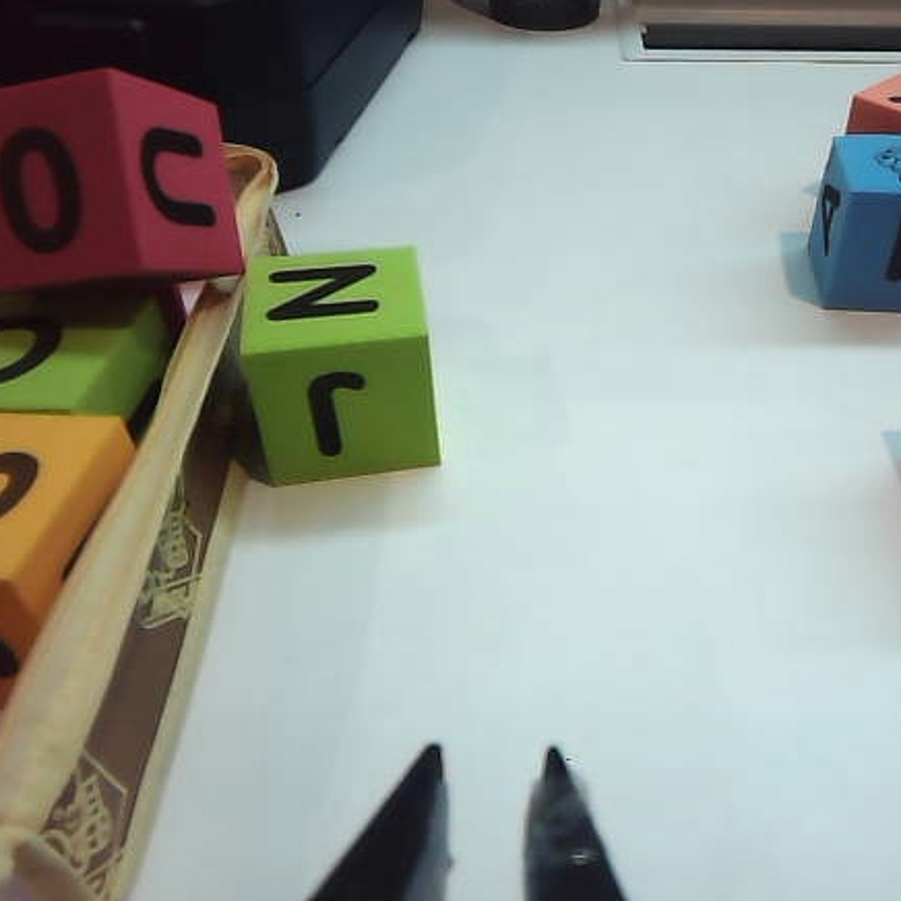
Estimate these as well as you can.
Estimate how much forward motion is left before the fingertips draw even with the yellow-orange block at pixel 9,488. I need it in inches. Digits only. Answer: 4.2
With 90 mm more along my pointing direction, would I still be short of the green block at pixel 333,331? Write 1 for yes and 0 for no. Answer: 1
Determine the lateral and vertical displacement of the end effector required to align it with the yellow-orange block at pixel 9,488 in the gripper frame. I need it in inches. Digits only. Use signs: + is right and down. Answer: [-4.7, 1.5]
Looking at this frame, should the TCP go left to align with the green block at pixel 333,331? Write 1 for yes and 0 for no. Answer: 1
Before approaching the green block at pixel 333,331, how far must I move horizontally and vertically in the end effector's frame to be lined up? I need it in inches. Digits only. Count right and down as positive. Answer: [-2.4, 1.1]
